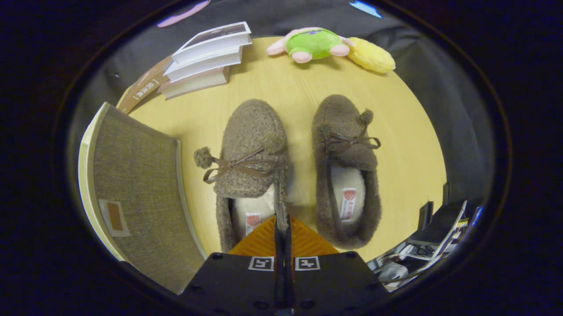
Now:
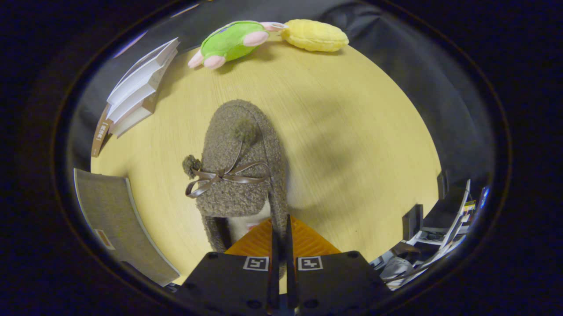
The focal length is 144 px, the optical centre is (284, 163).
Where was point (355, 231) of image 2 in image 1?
[393, 211]
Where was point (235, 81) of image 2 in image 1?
[315, 79]
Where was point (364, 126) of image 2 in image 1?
[401, 134]
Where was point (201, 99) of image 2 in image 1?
[285, 84]
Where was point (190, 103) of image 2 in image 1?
[273, 84]
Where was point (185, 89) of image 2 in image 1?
[263, 71]
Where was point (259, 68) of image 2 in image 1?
[331, 73]
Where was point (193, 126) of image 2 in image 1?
[280, 104]
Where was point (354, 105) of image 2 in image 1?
[395, 118]
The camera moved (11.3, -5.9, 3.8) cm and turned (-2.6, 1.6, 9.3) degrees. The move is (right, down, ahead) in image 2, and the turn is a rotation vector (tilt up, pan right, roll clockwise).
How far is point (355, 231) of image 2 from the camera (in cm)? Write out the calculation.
Same point in image 1: (393, 211)
Lens distortion: too large to triangulate
Depth: about 18.2 cm
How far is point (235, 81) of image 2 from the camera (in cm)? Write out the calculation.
Same point in image 1: (315, 79)
Lens distortion: too large to triangulate
Depth: about 21.2 cm
